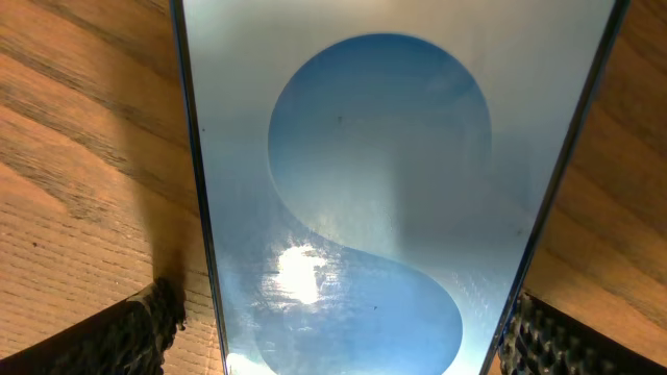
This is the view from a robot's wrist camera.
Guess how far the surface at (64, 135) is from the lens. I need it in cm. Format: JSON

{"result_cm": 7.5}

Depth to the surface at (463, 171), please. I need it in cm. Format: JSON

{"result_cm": 7.6}

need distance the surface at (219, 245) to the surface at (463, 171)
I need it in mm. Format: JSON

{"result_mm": 62}

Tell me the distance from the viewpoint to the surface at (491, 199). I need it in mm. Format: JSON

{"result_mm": 79}

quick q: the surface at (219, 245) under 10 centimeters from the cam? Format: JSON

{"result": true}

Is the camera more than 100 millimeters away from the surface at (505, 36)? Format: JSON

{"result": false}

